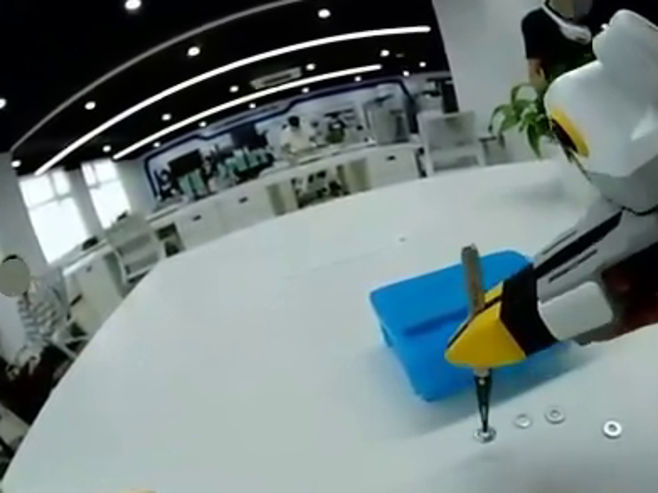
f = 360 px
Please compute the straight-line distance between the small flat metal washer near column 487, row 434 and the spot at pixel column 593, row 219. Report lengths in mm.
Answer: Somewhere around 157 mm.
Using depth, how far is the spot at pixel column 507, row 458 from the spot at pixel column 239, row 81 (mm)?
Answer: Approximately 6234 mm.
what is distance of the spot at pixel column 174, row 130 to the camera
Report lengths in mm.
Answer: About 5598 mm from the camera.
What distance separates the small flat metal washer near column 487, row 434 from the camera (mm)?
Answer: It's about 199 mm away.
Depth-wise, the spot at pixel column 239, row 81 or the spot at pixel column 507, row 458: which comes first?
Answer: The spot at pixel column 507, row 458 is closer.
What distance is the spot at pixel column 466, row 58 from the camera at (mm)?
Answer: 3179 mm, roughly.
How far apart are the spot at pixel column 297, row 303 and the spot at pixel column 256, row 238 in real space, point to point (mm)?
Answer: That's roughly 486 mm.
